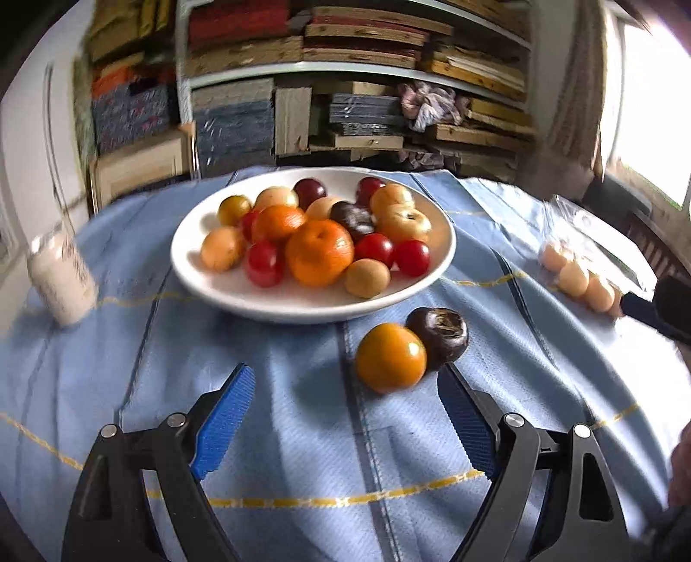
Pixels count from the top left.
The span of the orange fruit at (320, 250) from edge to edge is 1.9 in.
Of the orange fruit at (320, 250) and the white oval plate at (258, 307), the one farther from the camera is the orange fruit.
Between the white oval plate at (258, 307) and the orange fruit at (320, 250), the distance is 2.2 in.
